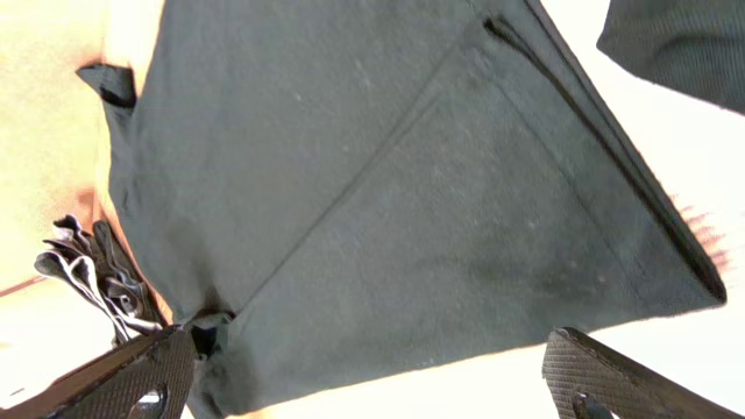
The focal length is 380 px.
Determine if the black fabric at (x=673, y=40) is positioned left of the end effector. no
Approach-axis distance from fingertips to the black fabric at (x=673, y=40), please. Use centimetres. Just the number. 5.1
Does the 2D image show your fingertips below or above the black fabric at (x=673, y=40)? below
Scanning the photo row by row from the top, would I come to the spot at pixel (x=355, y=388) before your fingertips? no
